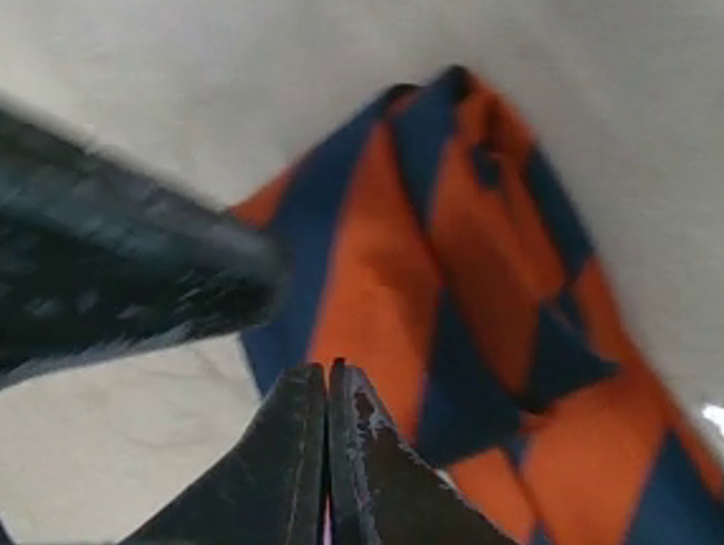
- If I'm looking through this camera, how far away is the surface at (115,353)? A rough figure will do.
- About 0.11 meters from the camera.
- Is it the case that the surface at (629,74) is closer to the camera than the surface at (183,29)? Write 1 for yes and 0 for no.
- 1
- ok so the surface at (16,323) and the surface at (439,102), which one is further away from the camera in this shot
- Probably the surface at (439,102).
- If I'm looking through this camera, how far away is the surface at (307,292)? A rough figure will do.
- Its depth is about 0.19 meters.
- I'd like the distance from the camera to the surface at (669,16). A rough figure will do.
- It's 0.19 meters away.
